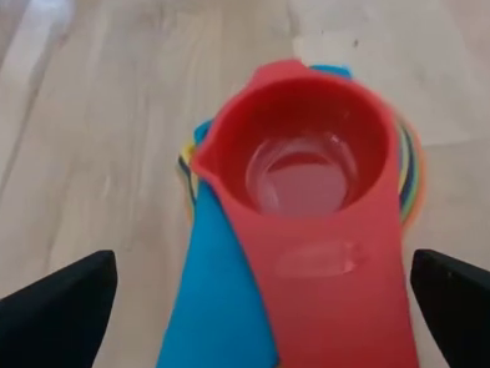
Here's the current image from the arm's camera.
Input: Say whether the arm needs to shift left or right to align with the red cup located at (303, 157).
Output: Right.
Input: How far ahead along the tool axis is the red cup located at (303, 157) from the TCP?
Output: 4.6 centimeters.
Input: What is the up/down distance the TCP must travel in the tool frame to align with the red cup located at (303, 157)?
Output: Up 1.8 centimeters.
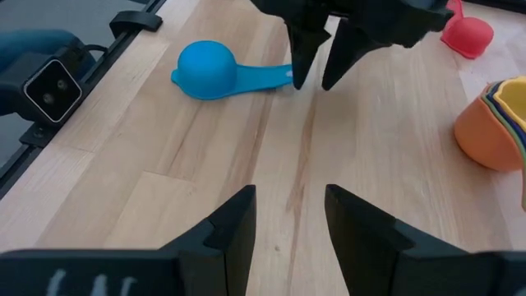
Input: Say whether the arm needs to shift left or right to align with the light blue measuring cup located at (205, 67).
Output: Left.
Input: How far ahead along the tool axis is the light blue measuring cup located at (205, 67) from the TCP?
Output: 17.3 centimeters.
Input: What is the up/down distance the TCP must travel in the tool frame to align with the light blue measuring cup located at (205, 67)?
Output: Up 3.9 centimeters.
